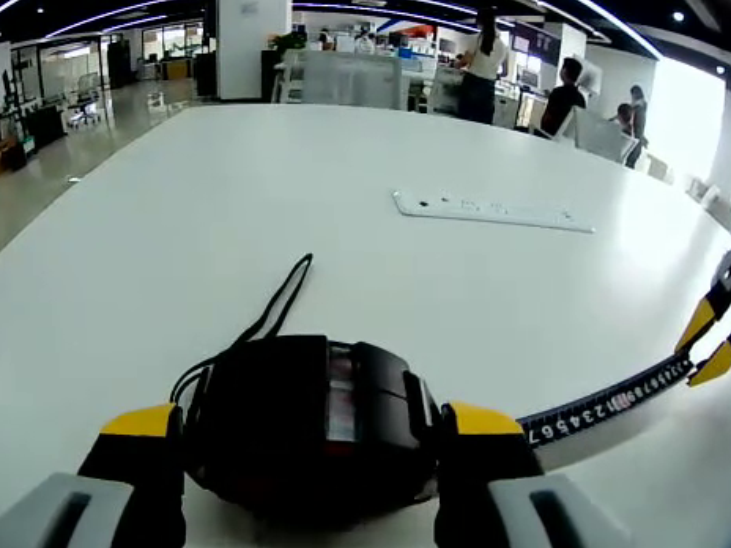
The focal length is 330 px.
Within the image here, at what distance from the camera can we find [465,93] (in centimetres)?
250.9

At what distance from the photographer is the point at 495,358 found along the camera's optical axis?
0.201 meters

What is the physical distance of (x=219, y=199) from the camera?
12.51 inches

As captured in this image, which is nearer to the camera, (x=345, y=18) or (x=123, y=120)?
(x=123, y=120)

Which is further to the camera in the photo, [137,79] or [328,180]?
[137,79]

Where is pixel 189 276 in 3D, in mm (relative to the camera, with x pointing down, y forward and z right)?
(3, 222, -129)

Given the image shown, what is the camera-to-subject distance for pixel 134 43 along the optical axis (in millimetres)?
3949

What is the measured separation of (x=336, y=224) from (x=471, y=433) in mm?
244

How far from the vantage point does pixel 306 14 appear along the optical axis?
4765 mm

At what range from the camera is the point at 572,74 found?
2.202 meters

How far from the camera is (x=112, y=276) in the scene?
0.206m

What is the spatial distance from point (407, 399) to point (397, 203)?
10.97 inches

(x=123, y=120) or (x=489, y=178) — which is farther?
(x=123, y=120)

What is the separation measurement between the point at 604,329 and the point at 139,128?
439.5 cm

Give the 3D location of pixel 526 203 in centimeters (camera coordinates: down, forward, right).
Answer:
(-9.3, 41.6, 22.7)

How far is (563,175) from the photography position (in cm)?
58.4

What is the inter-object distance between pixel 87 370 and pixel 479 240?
1.125 feet
